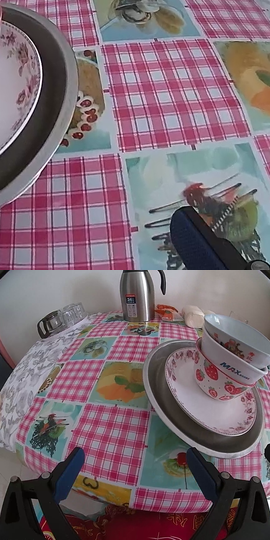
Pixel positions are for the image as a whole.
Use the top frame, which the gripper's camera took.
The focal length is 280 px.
Prompt: What's the z-distance of the bench at column 161, row 93 from the camera?
Response: 0.257 m

Prompt: How far from the camera would you say pixel column 200, row 125 is?
Response: 0.244 m

Prompt: please estimate depth for pixel column 120, row 99
Response: 0.249 m

